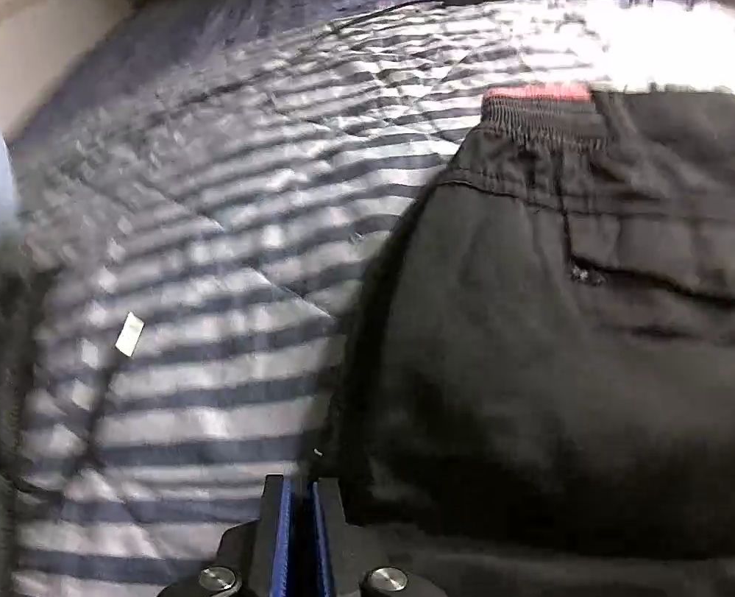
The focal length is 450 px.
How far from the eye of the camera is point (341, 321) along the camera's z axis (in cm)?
16.7

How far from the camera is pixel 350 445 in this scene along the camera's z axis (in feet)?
0.39

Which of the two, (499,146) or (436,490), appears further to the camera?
(499,146)

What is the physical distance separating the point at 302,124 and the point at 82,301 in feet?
0.56

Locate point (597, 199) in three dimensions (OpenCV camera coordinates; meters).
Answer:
(0.076, -0.034, 0.133)

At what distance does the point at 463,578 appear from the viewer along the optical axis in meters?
0.10

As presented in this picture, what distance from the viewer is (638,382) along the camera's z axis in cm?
9.8

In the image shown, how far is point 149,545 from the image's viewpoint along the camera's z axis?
12.8 cm

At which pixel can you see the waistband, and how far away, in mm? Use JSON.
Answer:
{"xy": [542, 115], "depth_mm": 157}

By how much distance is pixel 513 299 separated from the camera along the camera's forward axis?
120 millimetres

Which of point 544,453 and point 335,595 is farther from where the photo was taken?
point 544,453

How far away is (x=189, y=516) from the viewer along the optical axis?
0.13 meters

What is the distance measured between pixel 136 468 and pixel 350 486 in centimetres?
9.2

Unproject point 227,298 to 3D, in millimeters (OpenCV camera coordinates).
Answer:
(-60, -1, 189)

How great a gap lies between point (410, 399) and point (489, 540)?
42 mm

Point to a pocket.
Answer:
(693,281)

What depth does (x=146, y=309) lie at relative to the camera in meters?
0.20

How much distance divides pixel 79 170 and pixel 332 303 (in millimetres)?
300

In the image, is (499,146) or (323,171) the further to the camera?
(323,171)
